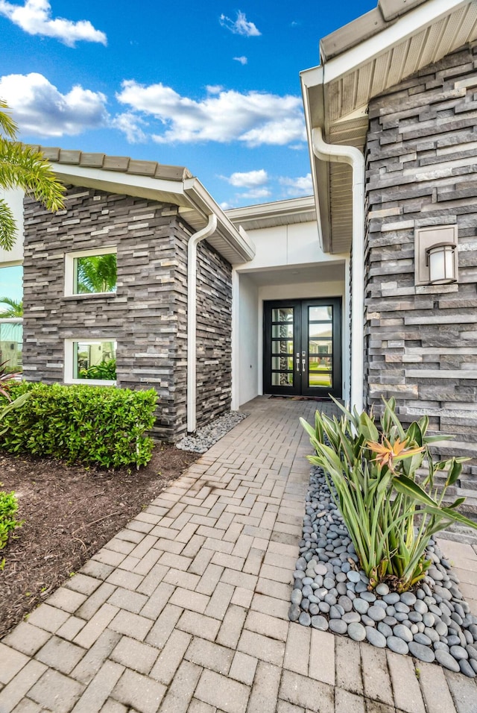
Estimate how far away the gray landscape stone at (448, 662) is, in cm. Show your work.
Edges: (436, 649), (457, 672)
Actual size: about 12.8 cm
Size in the image = sqrt((457 - 436)^2 + (672 - 649)^2) = 31 px
Focal length: about 290 px
Depth = focal length * actual size / size in the image = 290 * 12.8 / 31 = 119.7 cm
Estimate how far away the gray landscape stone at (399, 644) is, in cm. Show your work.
Edges: (386, 641), (408, 649)
Actual size: about 10.3 cm
Size in the image = sqrt((408 - 386)^2 + (649 - 641)^2) = 23 px
Depth = focal length * actual size / size in the image = 290 * 10.3 / 23 = 129.9 cm
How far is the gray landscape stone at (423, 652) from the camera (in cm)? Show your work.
Edges: (408, 647), (435, 658)
Actual size: about 11.9 cm
Size in the image = sqrt((435 - 408)^2 + (658 - 647)^2) = 29 px
Depth = focal length * actual size / size in the image = 290 * 11.9 / 29 = 119.0 cm
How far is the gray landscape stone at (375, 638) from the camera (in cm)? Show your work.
Edges: (365, 629), (386, 645)
Actual size: about 11.4 cm
Size in the image = sqrt((386 - 365)^2 + (645 - 629)^2) = 26 px
Depth = focal length * actual size / size in the image = 290 * 11.4 / 26 = 127.2 cm
